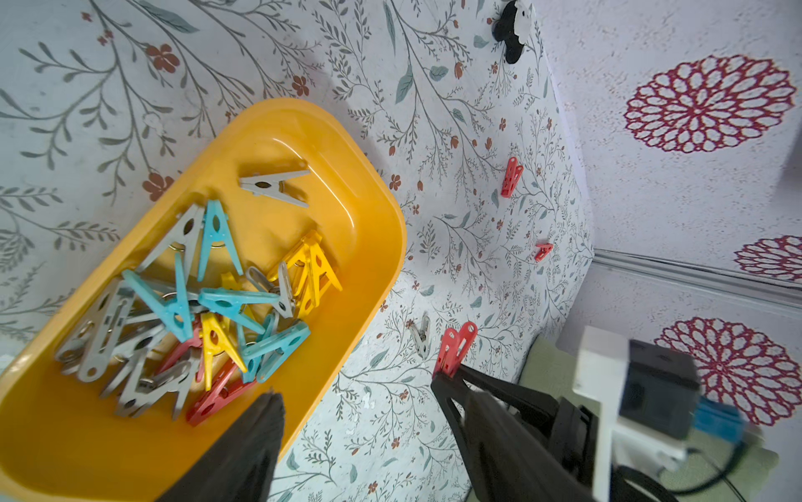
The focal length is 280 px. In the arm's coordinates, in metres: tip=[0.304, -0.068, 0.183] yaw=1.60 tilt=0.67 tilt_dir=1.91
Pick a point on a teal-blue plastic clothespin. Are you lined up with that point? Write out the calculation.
Teal-blue plastic clothespin: at (215, 220)
Where the gripper would land if lowered vertically: (253, 265)
Gap right in the picture ≈ -0.022 m
Gap up in the picture ≈ 0.039 m
Picture right, in the arm's axes = (cos(yaw), sin(yaw)) = (cos(1.60), sin(1.60)) = (-0.029, 1.000)
Picture up, in the arm's axes = (-sin(yaw), cos(yaw)) = (-1.000, -0.029)
Move = gap right · picture right + gap up · picture up = -0.022 · (-0.029, 1.000) + 0.039 · (-1.000, -0.029) = (-0.038, -0.023) m
New position = tip + move = (0.304, -0.068) + (-0.038, -0.023) = (0.266, -0.091) m
Distance to move = √((-0.038)² + (-0.023)²) = 0.044 m
Lined up (within 0.02 m)? 0.044 ≥ 0.02, so no
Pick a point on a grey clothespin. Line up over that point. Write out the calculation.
Grey clothespin: at (263, 185)
Where the gripper would land if lowered vertically: (253, 265)
Gap right in the picture ≈ 0.014 m
Gap up in the picture ≈ 0.060 m
Picture right, in the arm's axes = (cos(yaw), sin(yaw)) = (cos(1.60), sin(1.60)) = (-0.029, 1.000)
Picture up, in the arm's axes = (-sin(yaw), cos(yaw)) = (-1.000, -0.029)
Move = gap right · picture right + gap up · picture up = 0.014 · (-0.029, 1.000) + 0.060 · (-1.000, -0.029) = (-0.060, 0.012) m
New position = tip + move = (0.304, -0.068) + (-0.060, 0.012) = (0.244, -0.056) m
Distance to move = √((-0.060)² + 0.012²) = 0.061 m
Already lined up (within 0.02 m)? 0.061 ≥ 0.02, so no
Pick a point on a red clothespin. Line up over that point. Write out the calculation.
Red clothespin: at (513, 168)
Where the gripper would land if lowered vertically: (253, 265)
Gap right in the picture ≈ 0.393 m
Gap up in the picture ≈ 0.068 m
Picture right, in the arm's axes = (cos(yaw), sin(yaw)) = (cos(1.60), sin(1.60)) = (-0.029, 1.000)
Picture up, in the arm's axes = (-sin(yaw), cos(yaw)) = (-1.000, -0.029)
Move = gap right · picture right + gap up · picture up = 0.393 · (-0.029, 1.000) + 0.068 · (-1.000, -0.029) = (-0.079, 0.391) m
New position = tip + move = (0.304, -0.068) + (-0.079, 0.391) = (0.225, 0.323) m
Distance to move = √((-0.079)² + 0.391²) = 0.399 m
Already lined up (within 0.02 m)? 0.399 ≥ 0.02, so no
